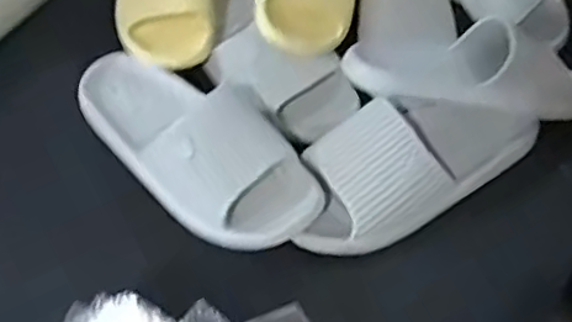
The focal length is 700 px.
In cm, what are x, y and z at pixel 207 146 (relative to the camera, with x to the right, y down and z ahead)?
(-7.0, -1.3, 63.3)

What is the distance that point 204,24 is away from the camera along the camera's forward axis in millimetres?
729

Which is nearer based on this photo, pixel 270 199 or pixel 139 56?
pixel 270 199

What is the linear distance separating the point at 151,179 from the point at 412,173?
9.54 inches

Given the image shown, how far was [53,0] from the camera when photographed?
81.7cm

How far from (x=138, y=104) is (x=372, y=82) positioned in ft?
0.771

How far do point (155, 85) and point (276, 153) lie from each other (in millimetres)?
155

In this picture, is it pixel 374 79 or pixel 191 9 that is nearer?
pixel 374 79

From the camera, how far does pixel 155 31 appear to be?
0.731m

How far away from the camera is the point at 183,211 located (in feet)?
2.080

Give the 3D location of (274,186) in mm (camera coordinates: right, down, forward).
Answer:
(-11, 24, 645)

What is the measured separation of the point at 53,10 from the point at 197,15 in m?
0.193

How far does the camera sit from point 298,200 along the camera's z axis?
0.647 meters

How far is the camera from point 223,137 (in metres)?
0.644

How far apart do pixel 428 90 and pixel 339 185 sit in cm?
12.5

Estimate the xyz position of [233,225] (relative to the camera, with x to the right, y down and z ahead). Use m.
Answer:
(-0.047, 0.057, 0.624)

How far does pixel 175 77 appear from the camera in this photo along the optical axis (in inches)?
28.14

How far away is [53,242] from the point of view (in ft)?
2.324

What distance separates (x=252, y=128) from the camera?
2.148 ft

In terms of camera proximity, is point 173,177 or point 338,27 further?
point 338,27

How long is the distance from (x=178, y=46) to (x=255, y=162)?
0.168 meters
